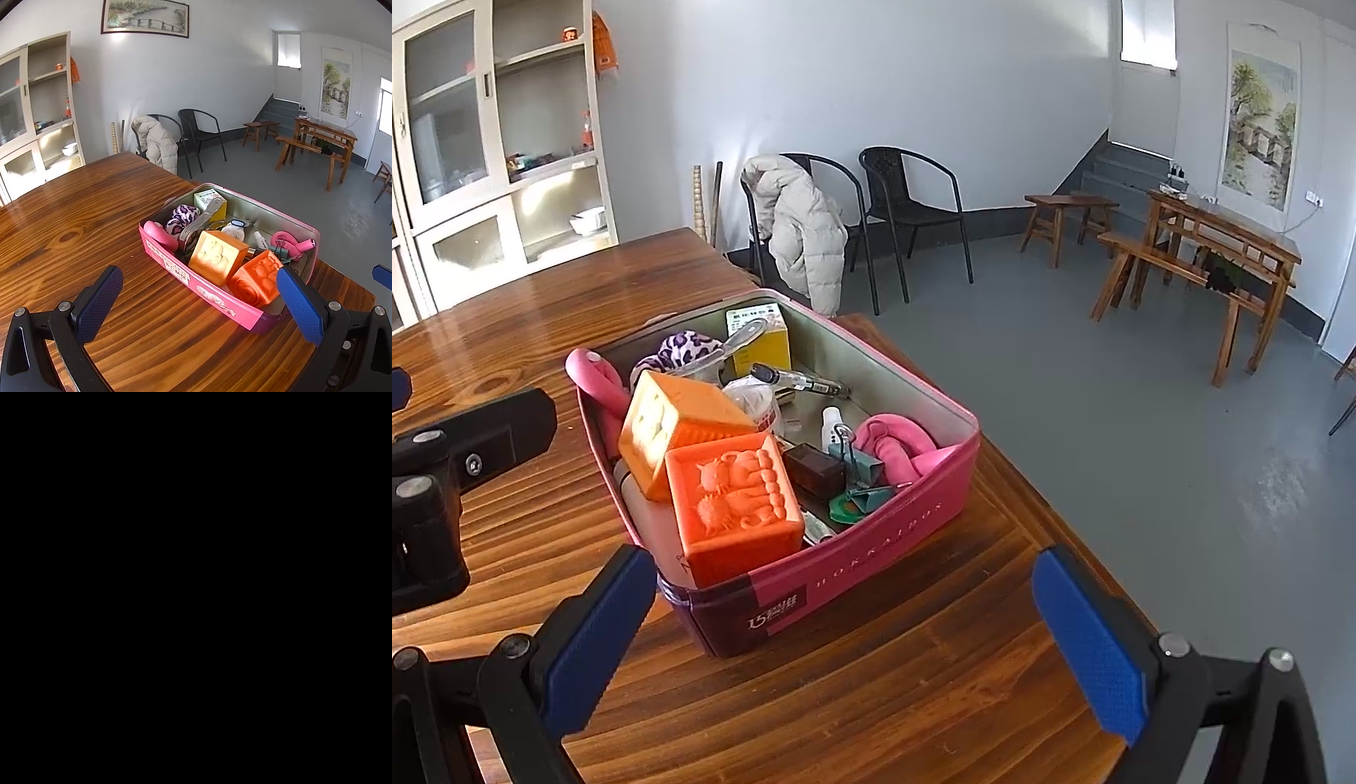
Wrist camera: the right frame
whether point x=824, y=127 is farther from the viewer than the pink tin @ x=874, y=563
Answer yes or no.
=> yes
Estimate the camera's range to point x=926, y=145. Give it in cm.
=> 244.7 cm
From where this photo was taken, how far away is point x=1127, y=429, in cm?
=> 146.0 cm
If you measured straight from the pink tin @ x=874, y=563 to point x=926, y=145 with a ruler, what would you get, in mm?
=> 2747 mm
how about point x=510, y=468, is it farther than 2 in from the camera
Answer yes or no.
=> yes
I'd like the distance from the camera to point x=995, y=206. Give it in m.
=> 3.009 m
